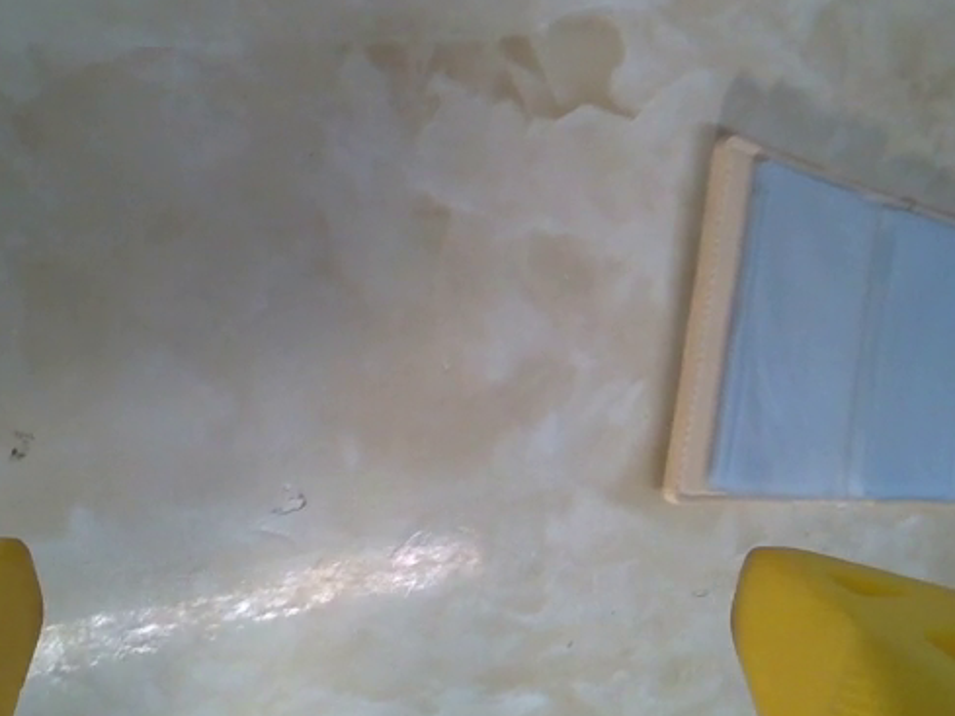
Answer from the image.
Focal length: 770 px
Operator: Project the fingertip-to-card holder at <842, 336> vector onto the approach axis: how long is it? Tell me briefly.
Robot: 143mm along the approach axis.
Operator: The card holder at <842, 336> on the left side of the tool? (yes/no)
Robot: no
